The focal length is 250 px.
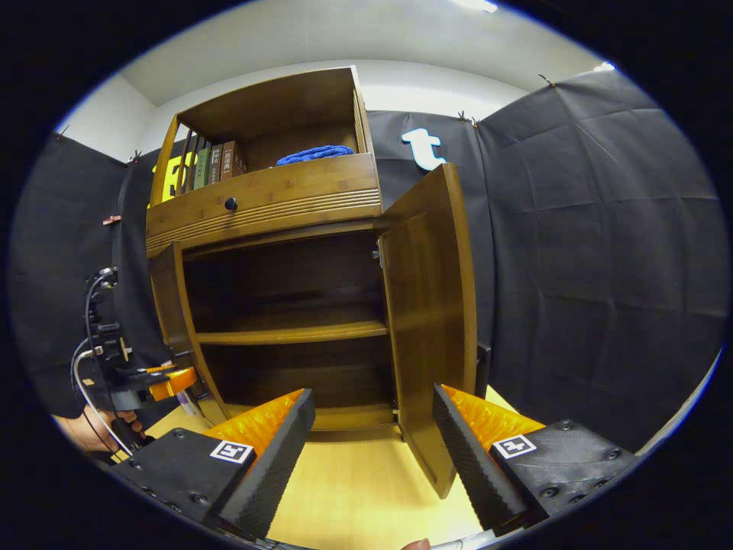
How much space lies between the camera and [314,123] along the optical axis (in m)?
0.72

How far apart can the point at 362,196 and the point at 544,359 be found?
919 millimetres

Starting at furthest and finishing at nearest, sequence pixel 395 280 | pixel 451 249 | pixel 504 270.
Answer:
pixel 504 270 → pixel 395 280 → pixel 451 249

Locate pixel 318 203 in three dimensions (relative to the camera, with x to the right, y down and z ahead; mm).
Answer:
(-85, -142, 407)

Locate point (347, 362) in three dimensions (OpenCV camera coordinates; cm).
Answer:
(-6.9, 35.1, 81.4)

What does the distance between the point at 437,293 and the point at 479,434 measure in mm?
134

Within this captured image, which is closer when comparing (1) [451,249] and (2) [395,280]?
(1) [451,249]

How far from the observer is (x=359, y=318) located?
0.53m

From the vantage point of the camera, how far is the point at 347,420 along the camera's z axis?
51.1 cm

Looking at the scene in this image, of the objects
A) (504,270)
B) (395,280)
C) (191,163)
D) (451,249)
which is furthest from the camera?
(504,270)

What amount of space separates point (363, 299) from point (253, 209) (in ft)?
1.62

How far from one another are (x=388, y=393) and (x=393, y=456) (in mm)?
226

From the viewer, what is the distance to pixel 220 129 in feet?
1.91

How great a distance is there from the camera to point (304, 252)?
774 millimetres

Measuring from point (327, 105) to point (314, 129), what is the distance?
0.513ft

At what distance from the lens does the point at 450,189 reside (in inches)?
5.78

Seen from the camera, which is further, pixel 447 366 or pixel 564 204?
pixel 564 204

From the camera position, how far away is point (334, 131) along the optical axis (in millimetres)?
766

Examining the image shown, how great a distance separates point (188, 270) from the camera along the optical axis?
1.808 feet

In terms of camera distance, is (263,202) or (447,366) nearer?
(447,366)

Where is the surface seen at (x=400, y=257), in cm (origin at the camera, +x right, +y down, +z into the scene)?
(4.2, -2.4, 29.9)

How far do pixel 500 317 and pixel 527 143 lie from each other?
34.19 inches

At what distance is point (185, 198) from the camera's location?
39.1 cm
